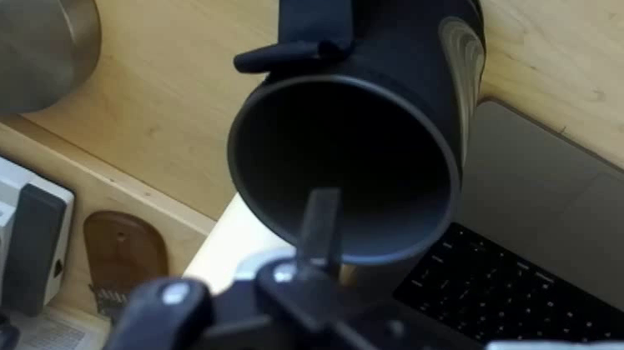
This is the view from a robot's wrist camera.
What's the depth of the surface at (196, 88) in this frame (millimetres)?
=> About 493mm
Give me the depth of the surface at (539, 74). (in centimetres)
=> About 39.0cm
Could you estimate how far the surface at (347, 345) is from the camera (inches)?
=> About 3.6in
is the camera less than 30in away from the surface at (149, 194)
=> Yes
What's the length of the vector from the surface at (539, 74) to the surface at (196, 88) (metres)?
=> About 0.262m
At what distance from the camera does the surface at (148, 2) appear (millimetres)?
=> About 460mm
